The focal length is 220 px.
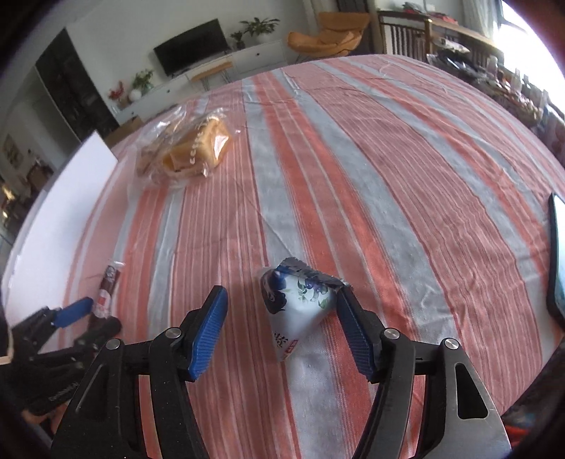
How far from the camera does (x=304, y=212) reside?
0.543ft

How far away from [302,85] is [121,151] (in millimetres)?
458

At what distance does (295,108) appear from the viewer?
10.74 inches

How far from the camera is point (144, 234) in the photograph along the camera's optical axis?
0.204 metres

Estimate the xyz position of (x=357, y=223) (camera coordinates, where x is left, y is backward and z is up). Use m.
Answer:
(-0.056, -0.149, 0.007)

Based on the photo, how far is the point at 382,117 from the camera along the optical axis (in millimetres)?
219

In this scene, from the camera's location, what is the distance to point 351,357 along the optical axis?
102mm

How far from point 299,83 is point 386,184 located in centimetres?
30.2

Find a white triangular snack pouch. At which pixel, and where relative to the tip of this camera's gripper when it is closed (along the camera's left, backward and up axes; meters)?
[298, 311], offset (-0.009, 0.026, -0.002)

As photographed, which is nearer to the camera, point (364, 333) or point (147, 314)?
point (364, 333)

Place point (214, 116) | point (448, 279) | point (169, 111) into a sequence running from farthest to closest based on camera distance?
point (169, 111) → point (214, 116) → point (448, 279)

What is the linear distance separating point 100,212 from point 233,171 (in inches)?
10.35

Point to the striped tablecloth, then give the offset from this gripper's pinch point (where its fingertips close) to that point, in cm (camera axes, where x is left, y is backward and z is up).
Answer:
(388,170), offset (-9.5, -4.0, 9.2)

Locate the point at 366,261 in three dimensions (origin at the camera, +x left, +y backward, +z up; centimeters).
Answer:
(-5.6, -13.2, -1.8)

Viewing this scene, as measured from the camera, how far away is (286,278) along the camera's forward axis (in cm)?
10.7

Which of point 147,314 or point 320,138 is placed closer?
point 147,314

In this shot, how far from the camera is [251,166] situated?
216 mm

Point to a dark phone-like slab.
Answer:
(558, 254)

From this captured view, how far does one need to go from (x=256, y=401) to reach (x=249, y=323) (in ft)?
0.166

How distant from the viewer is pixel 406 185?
0.156 metres
